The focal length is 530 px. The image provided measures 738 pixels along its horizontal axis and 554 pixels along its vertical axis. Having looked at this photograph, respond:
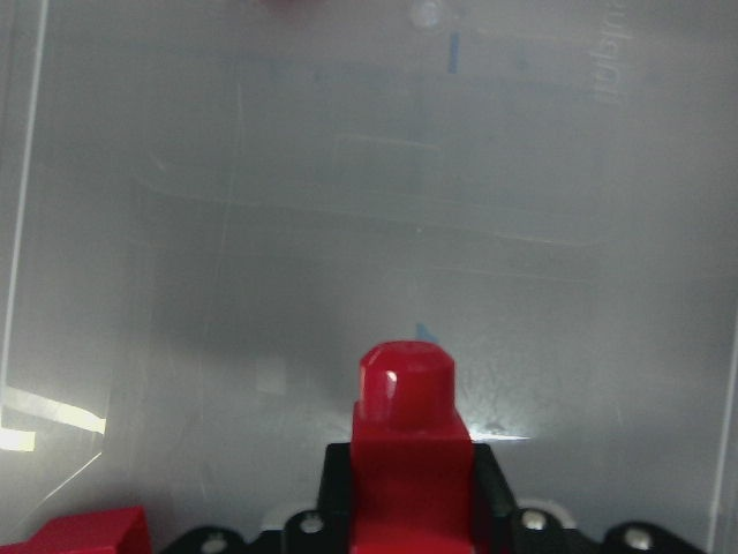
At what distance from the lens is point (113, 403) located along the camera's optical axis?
20.5cm

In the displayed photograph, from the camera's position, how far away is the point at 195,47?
0.205 meters

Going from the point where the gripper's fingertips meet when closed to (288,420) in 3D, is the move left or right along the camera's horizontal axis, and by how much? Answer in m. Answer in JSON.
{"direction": "left", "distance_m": 0.045}

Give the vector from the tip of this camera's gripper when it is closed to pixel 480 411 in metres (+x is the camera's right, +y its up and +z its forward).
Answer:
(0.031, 0.004, 0.057)

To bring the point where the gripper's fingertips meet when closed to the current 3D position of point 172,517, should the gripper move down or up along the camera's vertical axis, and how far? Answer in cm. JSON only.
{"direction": "down", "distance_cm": 3.5}

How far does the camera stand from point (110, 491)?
0.205 metres

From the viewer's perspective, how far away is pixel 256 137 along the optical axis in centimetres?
20.7

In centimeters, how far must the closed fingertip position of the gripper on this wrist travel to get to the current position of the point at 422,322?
6.7

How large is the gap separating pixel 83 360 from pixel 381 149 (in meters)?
0.141

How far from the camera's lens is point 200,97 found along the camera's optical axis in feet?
0.673

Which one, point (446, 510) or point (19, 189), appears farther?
point (19, 189)

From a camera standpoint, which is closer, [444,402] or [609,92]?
[444,402]

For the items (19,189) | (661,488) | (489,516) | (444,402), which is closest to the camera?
(489,516)

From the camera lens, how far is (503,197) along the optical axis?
0.216 meters

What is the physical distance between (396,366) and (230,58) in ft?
0.454

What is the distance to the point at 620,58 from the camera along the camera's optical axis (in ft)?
0.720

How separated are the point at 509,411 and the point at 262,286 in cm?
11.2

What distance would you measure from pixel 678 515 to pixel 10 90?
317 mm

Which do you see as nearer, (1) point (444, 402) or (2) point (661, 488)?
(1) point (444, 402)

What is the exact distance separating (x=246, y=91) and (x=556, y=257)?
0.140 meters

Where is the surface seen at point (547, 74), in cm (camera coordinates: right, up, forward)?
(7.0, 8.2, 21.7)

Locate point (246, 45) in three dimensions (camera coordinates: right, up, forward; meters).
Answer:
(-0.049, 0.089, 0.206)

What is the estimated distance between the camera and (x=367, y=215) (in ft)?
0.694

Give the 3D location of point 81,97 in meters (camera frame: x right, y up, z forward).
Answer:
(-0.111, 0.068, 0.201)

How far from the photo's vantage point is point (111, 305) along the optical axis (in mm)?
204

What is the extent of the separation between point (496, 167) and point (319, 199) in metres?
0.072

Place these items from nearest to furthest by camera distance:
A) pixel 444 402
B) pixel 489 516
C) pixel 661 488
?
pixel 489 516 → pixel 444 402 → pixel 661 488
